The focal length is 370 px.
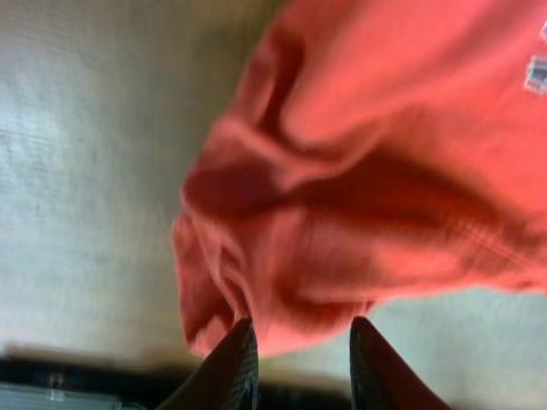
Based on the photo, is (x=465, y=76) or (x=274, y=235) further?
(x=274, y=235)

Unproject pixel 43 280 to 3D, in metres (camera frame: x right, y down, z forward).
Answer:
(-0.139, 0.046, 0.237)

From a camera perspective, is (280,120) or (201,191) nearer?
(280,120)

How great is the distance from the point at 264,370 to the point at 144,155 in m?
0.20

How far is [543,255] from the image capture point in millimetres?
193

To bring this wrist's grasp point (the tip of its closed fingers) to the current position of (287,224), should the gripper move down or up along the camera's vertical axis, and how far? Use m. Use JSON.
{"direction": "up", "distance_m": 0.025}

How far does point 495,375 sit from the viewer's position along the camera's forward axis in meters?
0.29

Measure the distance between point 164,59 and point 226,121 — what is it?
0.106ft

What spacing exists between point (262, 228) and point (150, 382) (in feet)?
0.69

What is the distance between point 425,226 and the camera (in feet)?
0.58

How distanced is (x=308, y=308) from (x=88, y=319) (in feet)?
0.53

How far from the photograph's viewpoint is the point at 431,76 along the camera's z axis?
137 millimetres

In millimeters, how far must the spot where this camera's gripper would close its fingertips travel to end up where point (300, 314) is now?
97

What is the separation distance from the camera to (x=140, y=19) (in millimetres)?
137

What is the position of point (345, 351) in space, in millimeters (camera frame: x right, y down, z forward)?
(55, 110, 274)

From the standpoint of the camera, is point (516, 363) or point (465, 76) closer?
point (465, 76)

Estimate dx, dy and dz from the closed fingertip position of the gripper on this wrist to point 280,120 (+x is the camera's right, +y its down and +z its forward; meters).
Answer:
(-0.004, -0.068, 0.055)

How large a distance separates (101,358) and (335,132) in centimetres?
25.7

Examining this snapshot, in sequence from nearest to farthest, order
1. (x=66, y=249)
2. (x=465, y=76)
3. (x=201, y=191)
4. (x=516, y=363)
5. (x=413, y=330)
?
1. (x=465, y=76)
2. (x=201, y=191)
3. (x=66, y=249)
4. (x=413, y=330)
5. (x=516, y=363)

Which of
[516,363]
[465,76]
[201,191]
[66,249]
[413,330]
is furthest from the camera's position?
[516,363]

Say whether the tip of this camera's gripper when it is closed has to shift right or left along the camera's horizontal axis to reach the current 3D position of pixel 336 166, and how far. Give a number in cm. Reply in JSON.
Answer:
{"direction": "right", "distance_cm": 2.1}

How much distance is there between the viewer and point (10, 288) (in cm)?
24.3

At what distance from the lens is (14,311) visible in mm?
259

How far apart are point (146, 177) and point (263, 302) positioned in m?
0.08

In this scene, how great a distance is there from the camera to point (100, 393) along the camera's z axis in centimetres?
29.5

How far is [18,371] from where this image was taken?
29.5cm

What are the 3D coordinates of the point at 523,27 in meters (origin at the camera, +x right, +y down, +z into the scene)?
(0.091, -0.064, 0.126)
